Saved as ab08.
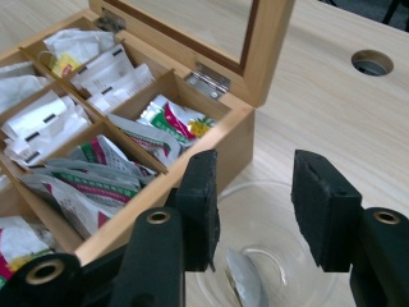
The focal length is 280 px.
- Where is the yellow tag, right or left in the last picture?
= left
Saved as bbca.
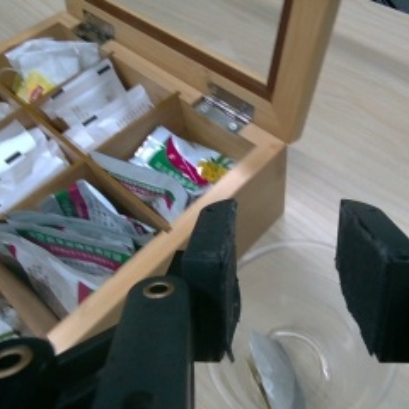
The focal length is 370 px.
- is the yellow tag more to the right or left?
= left
